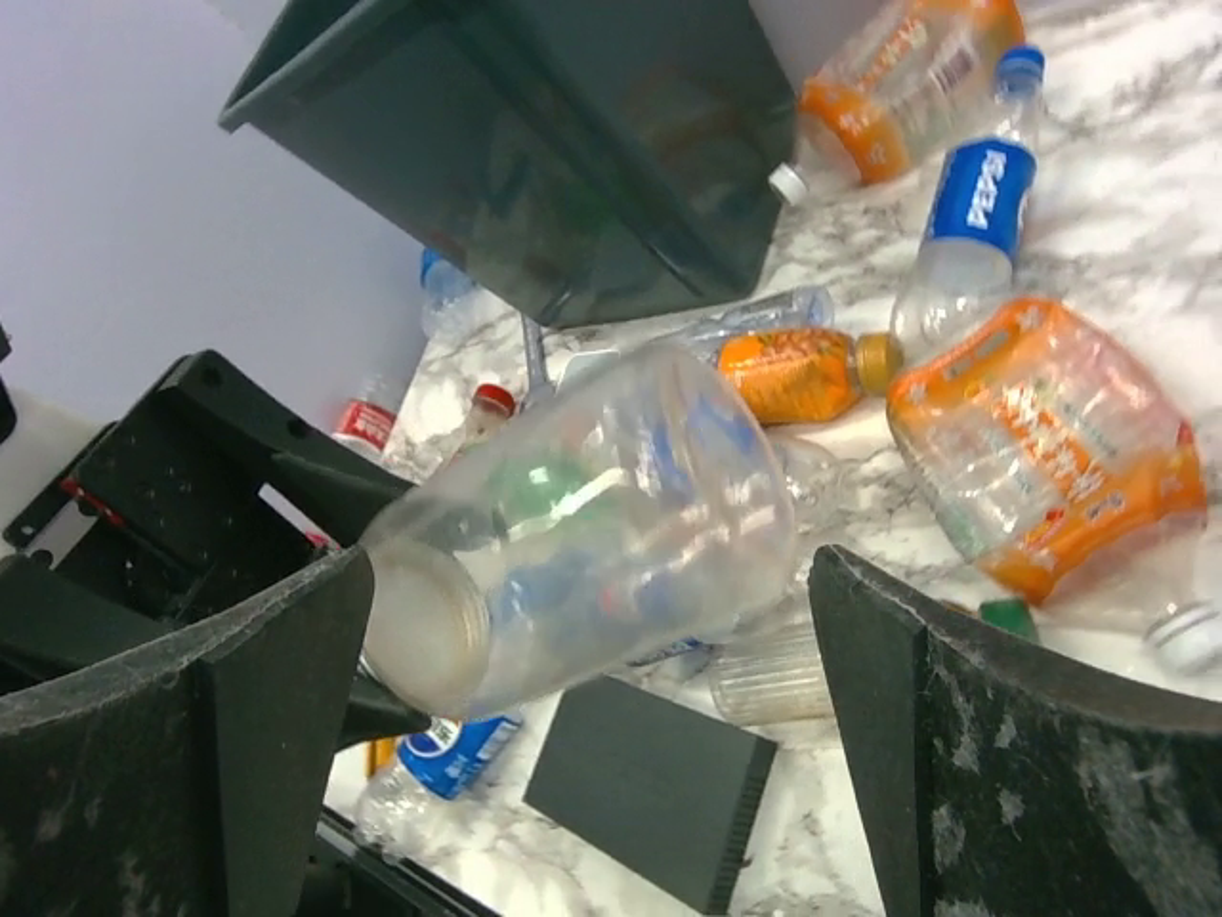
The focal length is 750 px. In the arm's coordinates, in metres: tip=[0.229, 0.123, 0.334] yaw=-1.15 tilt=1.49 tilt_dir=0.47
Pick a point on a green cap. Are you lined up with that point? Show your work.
Green cap: at (1007, 612)
Going straight down, the gripper lands at: (999, 802)
Offset right in the picture ≈ 0.035 m
Offset up in the picture ≈ 0.074 m
Picture right, in the arm's axes = (cos(yaw), sin(yaw)) = (cos(-1.15), sin(-1.15)) = (0.408, -0.913)
Picture up, in the arm's axes = (-sin(yaw), cos(yaw)) = (0.913, 0.408)
Move = offset right * picture right + offset up * picture up = 0.035 * (0.408, -0.913) + 0.074 * (0.913, 0.408) = (0.082, -0.002) m
Target = tip + move = (0.229, 0.123) + (0.082, -0.002) = (0.311, 0.121) m
Distance to move = sqrt(0.082^2 + (-0.002)^2) = 0.082 m
Lined up (within 0.02 m)? 0.082 >= 0.02, so no
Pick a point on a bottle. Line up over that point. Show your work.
Bottle: at (961, 276)
Going straight down, the gripper lands at: (999, 802)
Offset right in the picture ≈ 0.071 m (measured parallel to the ground, though from here the point appears left of the landing spot)
Offset up in the picture ≈ 0.272 m
Picture right, in the arm's axes = (cos(yaw), sin(yaw)) = (cos(-1.15), sin(-1.15)) = (0.408, -0.913)
Picture up, in the arm's axes = (-sin(yaw), cos(yaw)) = (0.913, 0.408)
Move = offset right * picture right + offset up * picture up = 0.071 * (0.408, -0.913) + 0.272 * (0.913, 0.408) = (0.277, 0.046) m
Target = tip + move = (0.229, 0.123) + (0.277, 0.046) = (0.506, 0.169) m
Distance to move = sqrt(0.277^2 + 0.046^2) = 0.281 m
Lined up to begin with (within 0.02 m)? 0.281 >= 0.02, so no
